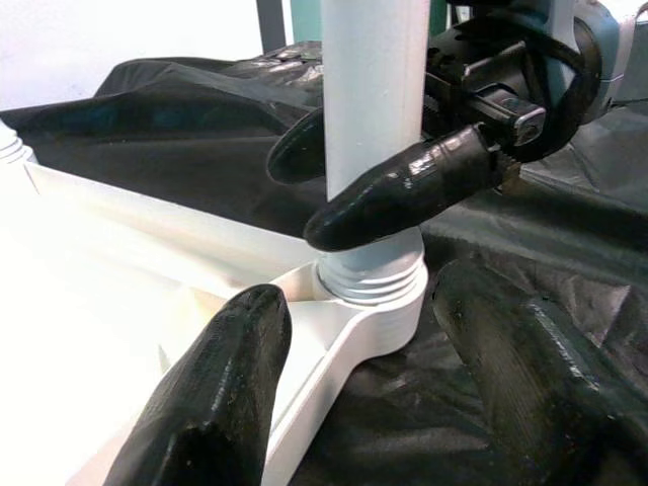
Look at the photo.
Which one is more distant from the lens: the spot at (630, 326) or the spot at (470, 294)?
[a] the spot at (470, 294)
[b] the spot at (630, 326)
[b]

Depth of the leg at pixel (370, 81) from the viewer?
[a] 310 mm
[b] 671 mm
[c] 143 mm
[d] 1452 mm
[c]

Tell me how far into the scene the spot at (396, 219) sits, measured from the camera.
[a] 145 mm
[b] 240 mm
[a]

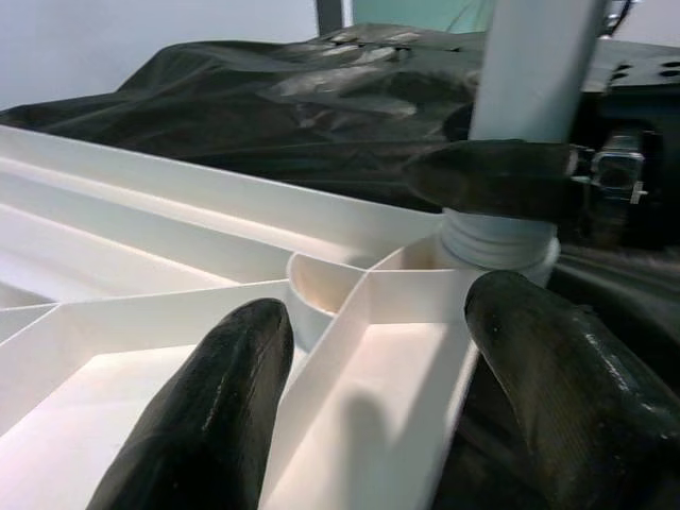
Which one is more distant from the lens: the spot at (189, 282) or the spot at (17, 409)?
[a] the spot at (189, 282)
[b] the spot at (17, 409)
[a]

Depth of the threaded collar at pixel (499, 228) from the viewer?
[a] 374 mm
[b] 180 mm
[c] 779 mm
[b]

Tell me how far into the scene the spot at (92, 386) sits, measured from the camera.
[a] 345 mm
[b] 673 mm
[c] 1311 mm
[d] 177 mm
[d]

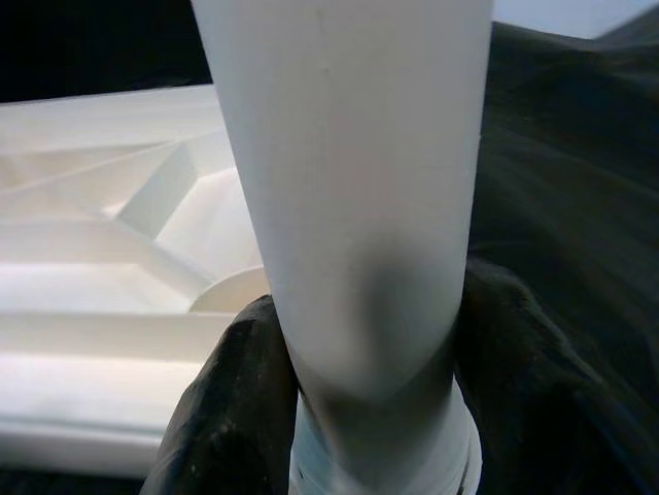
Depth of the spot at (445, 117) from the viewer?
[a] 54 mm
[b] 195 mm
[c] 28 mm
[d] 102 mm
[a]

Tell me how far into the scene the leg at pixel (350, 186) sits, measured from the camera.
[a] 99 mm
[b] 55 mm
[b]

